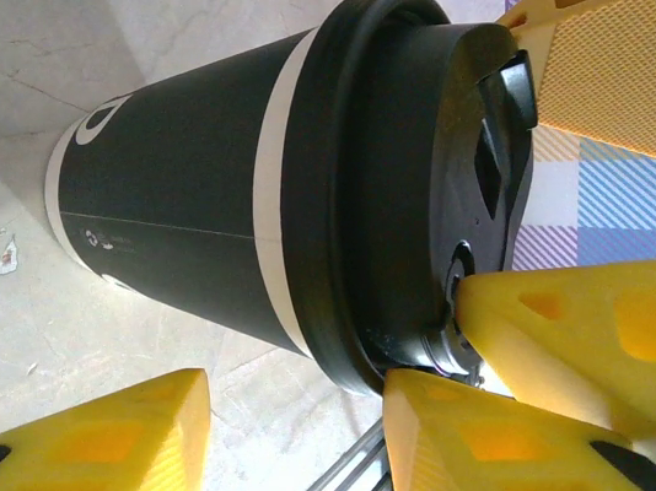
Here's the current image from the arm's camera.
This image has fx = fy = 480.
Question: Looking at this frame, should the TCP go left to align with the lid at (397, 188)?
Answer: no

Question: In this image, is the coffee cup at (177, 225) less than 4 inches from the tips of the fingers?
Answer: yes

